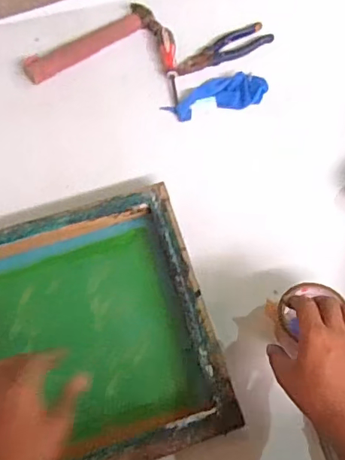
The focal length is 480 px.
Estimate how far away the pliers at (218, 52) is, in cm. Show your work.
Opposite edges: (176, 73), (272, 34)
Actual size across the view ≈ 19.1 cm
Size in the image = √((272 − 176)² + (73 − 34)²) = 104 px
Depth = focal length × actual size / size in the image = 480 × 19.1 / 104 = 88.2 cm
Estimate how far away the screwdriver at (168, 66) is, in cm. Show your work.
Opposite edges: (168, 29), (172, 105)
Actual size across the view ≈ 13.5 cm
Size in the image = √((172 − 168)² + (105 − 29)²) = 76 px
Depth = focal length × actual size / size in the image = 480 × 13.5 / 76 = 85.3 cm
